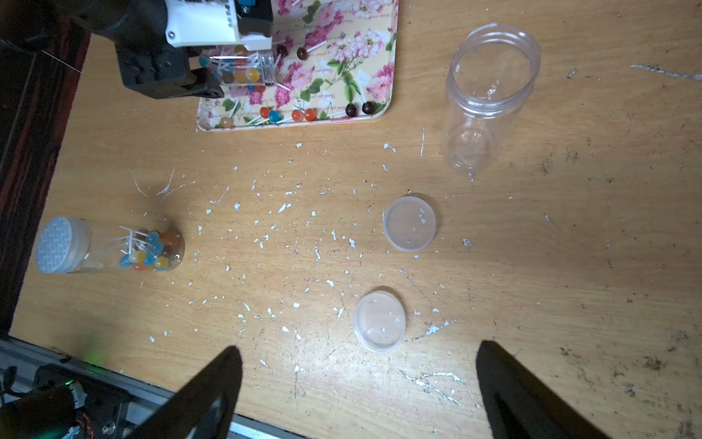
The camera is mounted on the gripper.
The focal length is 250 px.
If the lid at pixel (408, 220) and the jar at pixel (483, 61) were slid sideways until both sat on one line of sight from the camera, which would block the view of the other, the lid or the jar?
The jar.
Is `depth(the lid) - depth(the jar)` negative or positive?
Positive.
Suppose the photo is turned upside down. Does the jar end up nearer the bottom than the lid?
Yes.
